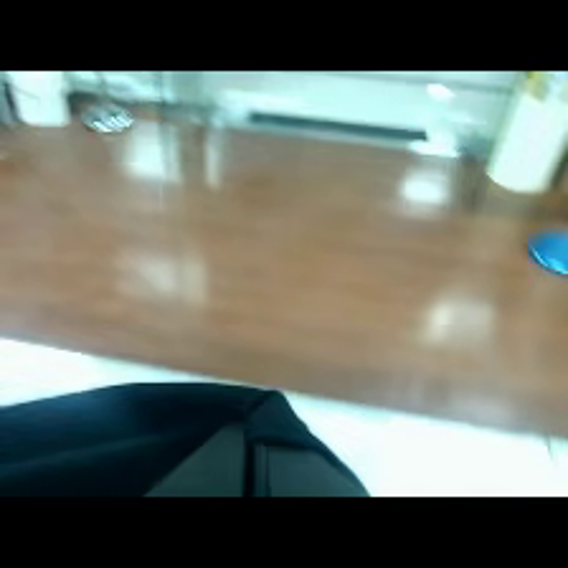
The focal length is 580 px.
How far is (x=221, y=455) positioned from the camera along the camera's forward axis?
154 millimetres

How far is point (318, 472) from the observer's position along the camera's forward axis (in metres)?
0.142

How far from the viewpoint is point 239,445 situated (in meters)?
0.162

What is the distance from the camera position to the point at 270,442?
164 millimetres

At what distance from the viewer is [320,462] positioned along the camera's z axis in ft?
0.491

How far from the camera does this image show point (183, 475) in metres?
0.141
